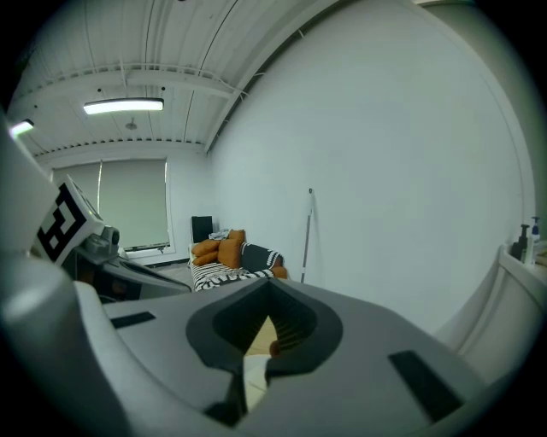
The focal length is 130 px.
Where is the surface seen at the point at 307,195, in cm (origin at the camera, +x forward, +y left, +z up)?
(82.3, -22.0, 13.7)

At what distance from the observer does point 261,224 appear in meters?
1.267

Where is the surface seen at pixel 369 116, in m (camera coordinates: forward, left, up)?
(0.455, -0.477, 0.499)

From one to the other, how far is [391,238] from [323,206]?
39.8cm

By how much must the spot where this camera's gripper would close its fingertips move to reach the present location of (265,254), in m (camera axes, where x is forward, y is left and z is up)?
(1.040, 0.066, -0.292)

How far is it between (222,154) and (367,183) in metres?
2.277

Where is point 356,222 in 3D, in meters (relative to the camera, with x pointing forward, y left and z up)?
(0.589, -0.421, -0.028)

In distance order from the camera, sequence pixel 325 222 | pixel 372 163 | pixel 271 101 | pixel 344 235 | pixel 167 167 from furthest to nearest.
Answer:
pixel 167 167, pixel 271 101, pixel 325 222, pixel 344 235, pixel 372 163

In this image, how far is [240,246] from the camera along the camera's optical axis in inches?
58.64

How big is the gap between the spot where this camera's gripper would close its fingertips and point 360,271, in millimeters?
703

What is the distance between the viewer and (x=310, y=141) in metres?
0.749

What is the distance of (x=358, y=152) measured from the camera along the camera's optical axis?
0.541m

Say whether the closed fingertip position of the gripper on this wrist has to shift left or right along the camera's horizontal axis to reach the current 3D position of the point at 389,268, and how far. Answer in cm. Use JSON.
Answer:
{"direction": "right", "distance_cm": 55.0}

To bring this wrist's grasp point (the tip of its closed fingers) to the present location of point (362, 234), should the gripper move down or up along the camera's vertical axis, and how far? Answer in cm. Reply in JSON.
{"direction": "down", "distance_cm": 3.4}

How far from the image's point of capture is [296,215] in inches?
35.85

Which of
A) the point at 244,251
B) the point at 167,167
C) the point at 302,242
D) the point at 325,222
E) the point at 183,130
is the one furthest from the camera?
the point at 167,167

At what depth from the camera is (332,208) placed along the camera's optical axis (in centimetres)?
69.1

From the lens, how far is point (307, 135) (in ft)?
2.498

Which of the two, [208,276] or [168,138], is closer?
[208,276]

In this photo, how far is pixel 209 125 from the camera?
203.6 cm

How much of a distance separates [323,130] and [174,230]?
10.190ft

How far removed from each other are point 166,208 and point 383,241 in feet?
10.998

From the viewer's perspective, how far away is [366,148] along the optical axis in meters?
0.508

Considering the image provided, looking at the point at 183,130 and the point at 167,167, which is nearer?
the point at 183,130

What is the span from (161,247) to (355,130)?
348.9cm

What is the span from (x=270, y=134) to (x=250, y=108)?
0.652 metres

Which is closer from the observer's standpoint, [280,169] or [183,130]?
[280,169]
